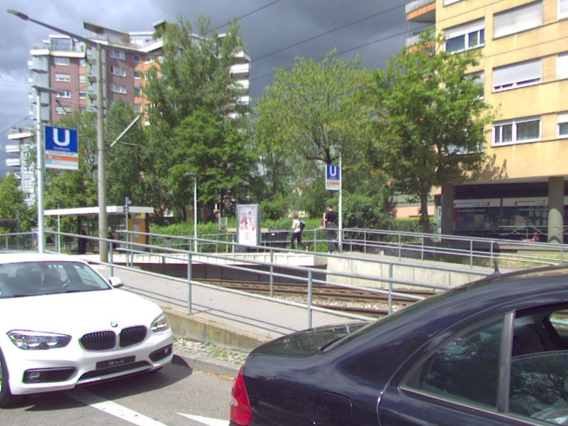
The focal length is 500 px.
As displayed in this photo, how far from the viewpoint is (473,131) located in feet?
76.4

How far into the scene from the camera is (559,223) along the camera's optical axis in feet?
80.8

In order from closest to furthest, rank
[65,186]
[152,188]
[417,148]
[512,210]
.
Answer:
[417,148]
[512,210]
[152,188]
[65,186]

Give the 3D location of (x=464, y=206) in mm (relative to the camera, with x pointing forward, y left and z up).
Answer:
(30783, -11224, 355)

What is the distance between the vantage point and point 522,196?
93.1 ft

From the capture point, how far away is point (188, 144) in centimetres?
5256

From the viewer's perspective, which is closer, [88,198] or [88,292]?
[88,292]

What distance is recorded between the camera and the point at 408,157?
25.0 m

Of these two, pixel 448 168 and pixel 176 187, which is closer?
pixel 448 168

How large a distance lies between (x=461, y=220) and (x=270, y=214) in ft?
82.7

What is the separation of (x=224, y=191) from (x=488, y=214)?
30.3 meters

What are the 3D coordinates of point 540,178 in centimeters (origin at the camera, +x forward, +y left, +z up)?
(2571, -1338, 176)

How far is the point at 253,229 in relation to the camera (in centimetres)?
2276

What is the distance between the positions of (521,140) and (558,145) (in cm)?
205

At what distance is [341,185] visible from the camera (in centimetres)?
1939

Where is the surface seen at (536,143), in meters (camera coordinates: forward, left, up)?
(24.66, -12.56, 3.35)

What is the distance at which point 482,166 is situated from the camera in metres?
26.7

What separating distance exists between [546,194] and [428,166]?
6856 mm

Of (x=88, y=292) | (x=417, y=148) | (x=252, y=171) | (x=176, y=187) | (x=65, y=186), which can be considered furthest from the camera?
(x=252, y=171)

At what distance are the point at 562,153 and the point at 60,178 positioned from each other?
62123 mm

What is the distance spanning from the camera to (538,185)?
28.1 metres

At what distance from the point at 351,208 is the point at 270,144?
962 centimetres
